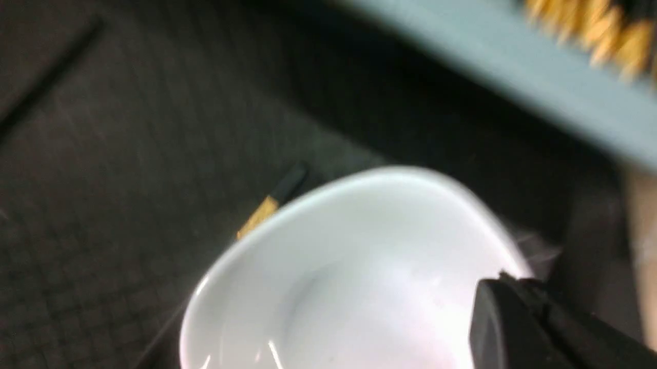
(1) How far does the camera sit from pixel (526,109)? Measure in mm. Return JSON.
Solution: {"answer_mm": 186}
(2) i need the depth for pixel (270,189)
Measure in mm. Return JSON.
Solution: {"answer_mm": 189}
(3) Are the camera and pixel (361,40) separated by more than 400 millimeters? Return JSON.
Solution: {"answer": false}
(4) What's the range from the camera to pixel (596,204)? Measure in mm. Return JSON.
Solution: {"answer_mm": 186}
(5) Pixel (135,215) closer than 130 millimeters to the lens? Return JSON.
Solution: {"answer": false}
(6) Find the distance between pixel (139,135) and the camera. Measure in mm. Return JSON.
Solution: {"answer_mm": 188}
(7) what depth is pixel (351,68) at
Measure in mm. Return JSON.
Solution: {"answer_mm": 185}
